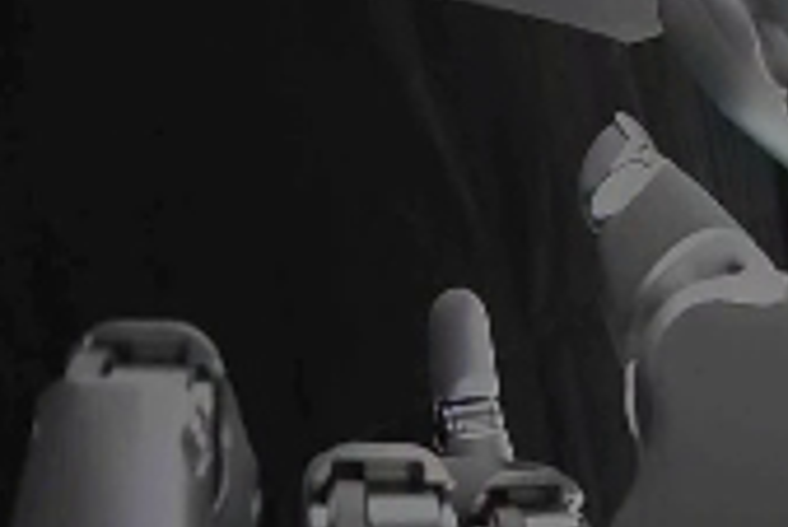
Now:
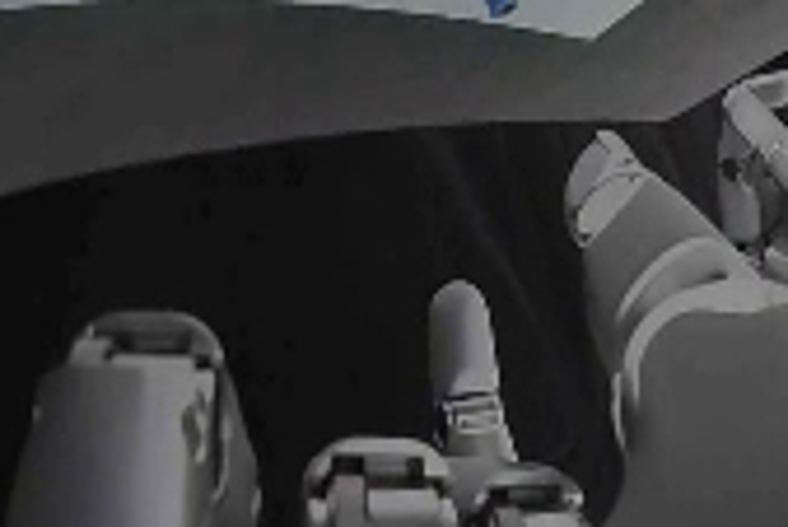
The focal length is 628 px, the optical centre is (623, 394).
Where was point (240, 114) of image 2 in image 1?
out of view
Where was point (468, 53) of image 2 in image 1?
out of view
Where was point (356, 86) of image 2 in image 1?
out of view
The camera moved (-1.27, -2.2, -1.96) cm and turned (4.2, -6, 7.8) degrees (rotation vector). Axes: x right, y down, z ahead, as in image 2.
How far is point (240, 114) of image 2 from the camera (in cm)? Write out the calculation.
Same point in image 1: out of view, so can't triangulate
Depth ≈ 29.9 cm
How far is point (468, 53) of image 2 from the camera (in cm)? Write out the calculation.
Same point in image 1: out of view, so can't triangulate
Depth ≈ 39.0 cm
